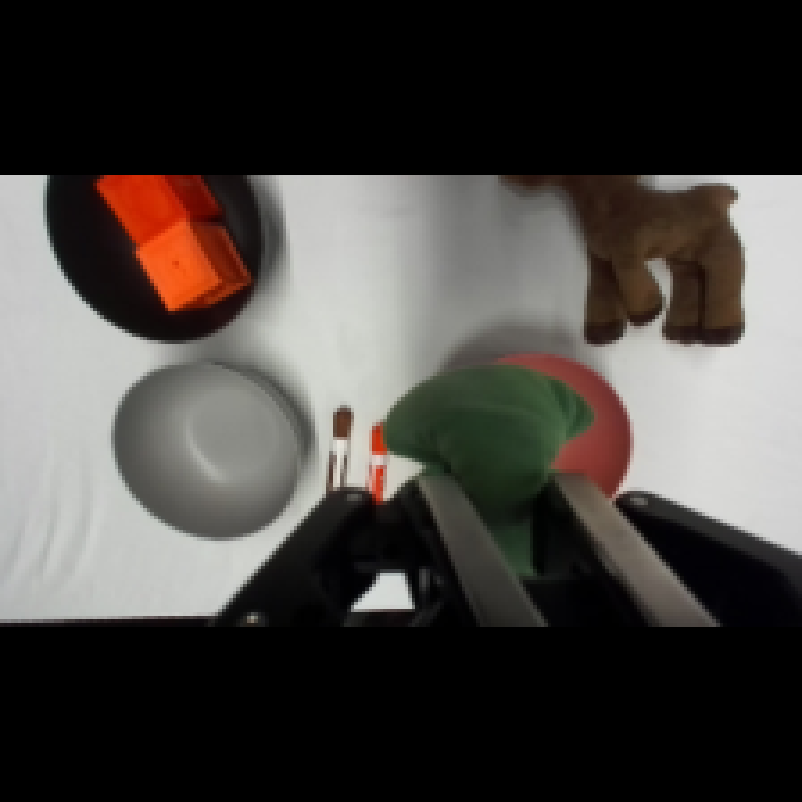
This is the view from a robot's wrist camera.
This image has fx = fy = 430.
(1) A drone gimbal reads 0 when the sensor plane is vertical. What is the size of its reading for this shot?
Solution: 74°
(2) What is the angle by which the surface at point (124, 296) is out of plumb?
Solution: 37°
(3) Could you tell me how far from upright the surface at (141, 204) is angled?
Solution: 83°
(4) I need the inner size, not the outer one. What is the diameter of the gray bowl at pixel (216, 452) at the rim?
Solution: 16cm
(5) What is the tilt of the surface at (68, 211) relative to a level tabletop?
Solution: 55°
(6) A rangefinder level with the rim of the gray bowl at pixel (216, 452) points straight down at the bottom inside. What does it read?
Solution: 6cm
